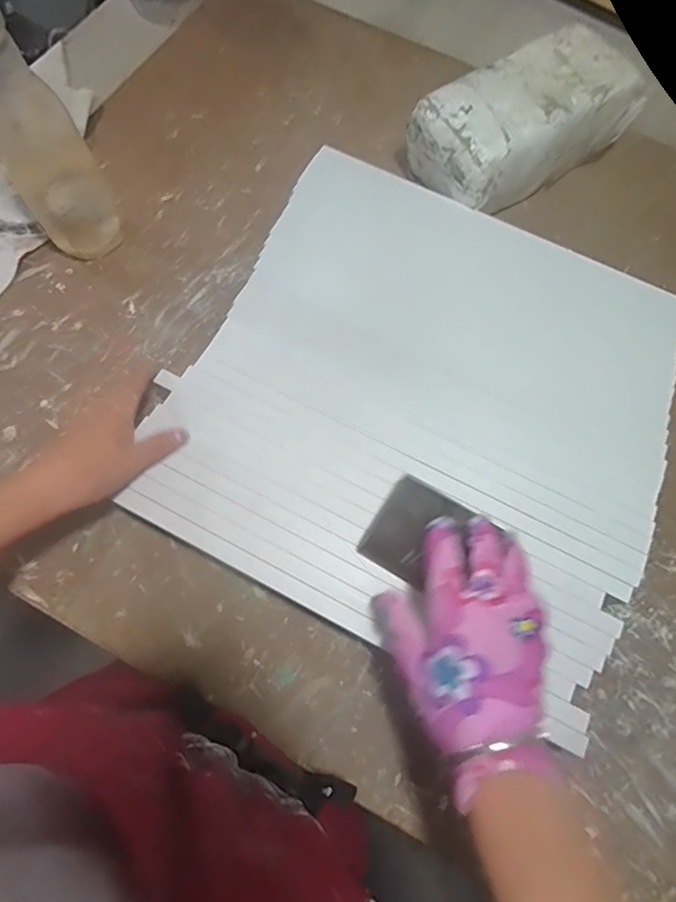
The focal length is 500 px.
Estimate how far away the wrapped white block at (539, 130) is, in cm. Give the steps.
Edges: (415, 178), (634, 65)
Actual size ≈ 27.6 cm
Size in pixels = √((634 - 415)² + (178 - 65)²) = 246 px
Depth = focal length · actual size / size in pixels = 500 · 27.6 / 246 = 56.1 cm
